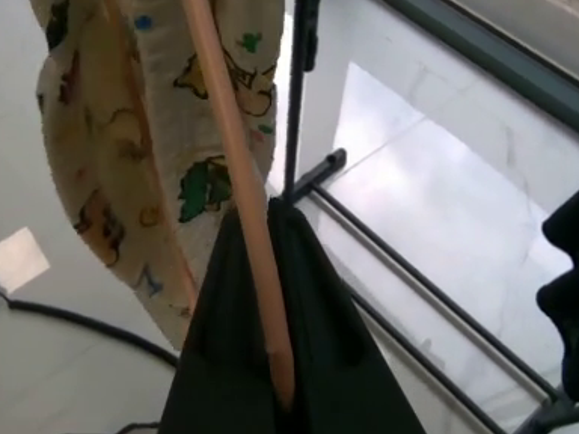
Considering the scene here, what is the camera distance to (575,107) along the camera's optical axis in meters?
1.303

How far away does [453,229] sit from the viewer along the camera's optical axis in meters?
1.164

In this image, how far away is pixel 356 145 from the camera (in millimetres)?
1279

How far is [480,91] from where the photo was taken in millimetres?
1372

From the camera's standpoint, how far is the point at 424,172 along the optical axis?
124.0cm

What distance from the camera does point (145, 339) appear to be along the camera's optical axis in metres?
1.041

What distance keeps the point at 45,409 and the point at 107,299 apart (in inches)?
10.54

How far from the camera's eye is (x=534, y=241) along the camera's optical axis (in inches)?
45.48

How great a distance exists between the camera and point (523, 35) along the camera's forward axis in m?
1.367

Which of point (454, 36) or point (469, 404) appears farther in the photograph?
point (454, 36)

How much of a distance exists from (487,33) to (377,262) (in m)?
0.743

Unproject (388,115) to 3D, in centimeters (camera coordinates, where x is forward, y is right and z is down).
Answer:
(132.8, 25.3, -26.7)

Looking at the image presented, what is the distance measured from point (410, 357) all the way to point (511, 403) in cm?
20.6

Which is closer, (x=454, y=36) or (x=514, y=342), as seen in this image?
(x=514, y=342)

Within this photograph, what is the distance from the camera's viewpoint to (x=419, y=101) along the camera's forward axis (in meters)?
1.352

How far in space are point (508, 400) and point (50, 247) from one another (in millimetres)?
1068

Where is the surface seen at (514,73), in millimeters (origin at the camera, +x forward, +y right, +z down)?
(1366, 582, -377)

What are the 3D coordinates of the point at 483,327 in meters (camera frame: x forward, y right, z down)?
(1.075, 0.400, 0.233)

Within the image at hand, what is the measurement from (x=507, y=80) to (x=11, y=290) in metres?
1.384

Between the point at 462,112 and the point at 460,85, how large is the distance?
0.097m
